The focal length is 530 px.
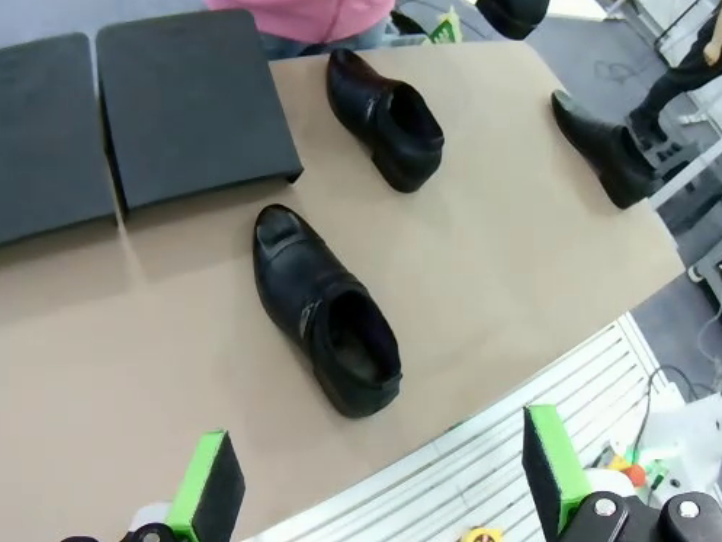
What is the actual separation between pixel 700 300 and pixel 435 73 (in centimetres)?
213.1

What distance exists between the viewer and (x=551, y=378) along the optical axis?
84.9 cm

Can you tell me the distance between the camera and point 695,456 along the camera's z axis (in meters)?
0.72

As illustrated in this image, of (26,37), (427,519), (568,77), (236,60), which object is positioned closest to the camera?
(236,60)

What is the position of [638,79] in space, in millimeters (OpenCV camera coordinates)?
(1892, -1325, 3121)

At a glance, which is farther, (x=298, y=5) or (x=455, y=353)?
(x=298, y=5)

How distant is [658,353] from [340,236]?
1.89 meters

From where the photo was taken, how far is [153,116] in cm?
56.4

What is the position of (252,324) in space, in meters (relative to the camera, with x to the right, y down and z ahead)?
(-0.123, 0.060, 0.588)

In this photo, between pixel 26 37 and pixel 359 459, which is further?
pixel 26 37

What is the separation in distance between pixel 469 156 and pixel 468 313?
27.8 cm

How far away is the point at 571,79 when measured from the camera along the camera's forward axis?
2.75m

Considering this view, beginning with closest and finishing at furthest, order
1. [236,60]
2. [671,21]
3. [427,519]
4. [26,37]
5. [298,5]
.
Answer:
[236,60] < [427,519] < [298,5] < [26,37] < [671,21]

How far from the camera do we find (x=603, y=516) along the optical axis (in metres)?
0.09

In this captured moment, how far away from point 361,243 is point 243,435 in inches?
11.29

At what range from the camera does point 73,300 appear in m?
0.53

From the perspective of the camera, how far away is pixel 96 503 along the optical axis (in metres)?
0.45

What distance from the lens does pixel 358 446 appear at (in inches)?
22.14

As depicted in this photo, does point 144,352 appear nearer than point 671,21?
Yes

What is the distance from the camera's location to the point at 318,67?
0.80m

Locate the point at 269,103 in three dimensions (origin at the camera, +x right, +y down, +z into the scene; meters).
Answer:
(-0.114, -0.208, 0.630)

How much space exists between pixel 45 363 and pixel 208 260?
0.734 ft

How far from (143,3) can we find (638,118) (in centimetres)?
260.7
